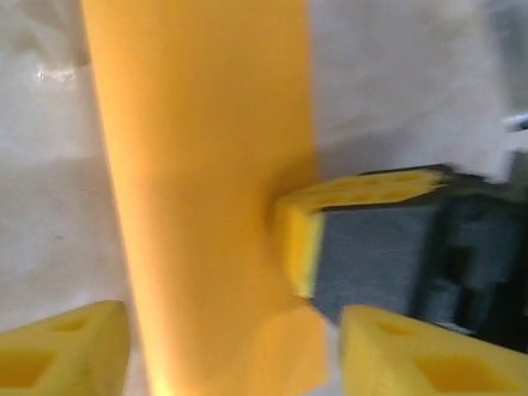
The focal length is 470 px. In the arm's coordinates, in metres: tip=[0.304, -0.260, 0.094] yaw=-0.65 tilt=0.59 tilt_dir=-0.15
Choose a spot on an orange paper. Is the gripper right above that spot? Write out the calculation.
Orange paper: pixel (196, 22)
Going straight down, the gripper lands at: (118, 218)
Offset right in the image ≈ 0.029 m
Offset up in the image ≈ 0.066 m
Image right, in the arm's axes = (cos(yaw), sin(yaw)) = (cos(-0.65), sin(-0.65)) = (0.796, -0.605)
Image up, in the arm's axes = (-sin(yaw), cos(yaw)) = (0.605, 0.796)
Move = offset right * image right + offset up * image up = 0.029 * (0.796, -0.605) + 0.066 * (0.605, 0.796) = (0.063, 0.035) m
Target = tip + move = (0.304, -0.260) + (0.063, 0.035) = (0.367, -0.225) m
Length of the move = sqrt(0.063^2 + 0.035^2) = 0.072 m
Lined up (within 0.02 m)? 0.072 >= 0.02, so no
